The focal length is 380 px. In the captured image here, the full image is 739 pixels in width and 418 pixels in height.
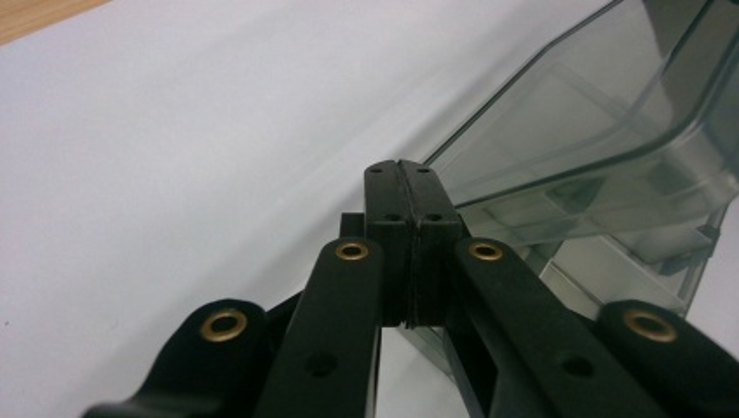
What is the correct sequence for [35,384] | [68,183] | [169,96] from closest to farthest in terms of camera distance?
[35,384], [68,183], [169,96]

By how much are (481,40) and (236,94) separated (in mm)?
202

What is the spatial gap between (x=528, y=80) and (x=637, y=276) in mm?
174

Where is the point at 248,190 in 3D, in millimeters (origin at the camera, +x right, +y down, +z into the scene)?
(-68, -10, 214)

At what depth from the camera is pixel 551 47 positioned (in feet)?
1.060

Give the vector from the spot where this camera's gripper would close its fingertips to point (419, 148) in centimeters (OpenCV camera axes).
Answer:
(2.3, -4.5, 13.4)

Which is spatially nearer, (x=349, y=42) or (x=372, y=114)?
(x=372, y=114)

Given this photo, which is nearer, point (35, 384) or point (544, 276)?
point (35, 384)

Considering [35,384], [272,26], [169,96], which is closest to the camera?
[35,384]

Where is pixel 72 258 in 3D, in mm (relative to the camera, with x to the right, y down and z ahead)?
(-144, 25, 182)

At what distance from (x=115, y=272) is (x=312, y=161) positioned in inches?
4.63

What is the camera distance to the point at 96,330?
17.1 cm

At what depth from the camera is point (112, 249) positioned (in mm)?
187

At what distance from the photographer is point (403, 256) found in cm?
8.8

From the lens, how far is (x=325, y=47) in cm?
27.3

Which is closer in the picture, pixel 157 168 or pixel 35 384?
pixel 35 384

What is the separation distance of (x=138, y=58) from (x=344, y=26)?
0.471 feet

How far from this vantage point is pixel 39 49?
230 mm

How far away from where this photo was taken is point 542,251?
224 millimetres

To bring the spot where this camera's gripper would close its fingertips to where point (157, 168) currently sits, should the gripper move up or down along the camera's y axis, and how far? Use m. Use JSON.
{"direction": "up", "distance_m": 0.029}

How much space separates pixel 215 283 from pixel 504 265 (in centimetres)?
15.7

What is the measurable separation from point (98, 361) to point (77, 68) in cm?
17.6

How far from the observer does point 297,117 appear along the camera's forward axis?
0.793 feet

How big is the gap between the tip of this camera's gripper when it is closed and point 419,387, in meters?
0.109

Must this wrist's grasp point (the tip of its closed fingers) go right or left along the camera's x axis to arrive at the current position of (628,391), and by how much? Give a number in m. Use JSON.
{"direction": "right", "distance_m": 0.022}

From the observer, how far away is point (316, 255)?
204 millimetres

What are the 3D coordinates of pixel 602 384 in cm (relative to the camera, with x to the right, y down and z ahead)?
(3.0, 2.3, 4.8)
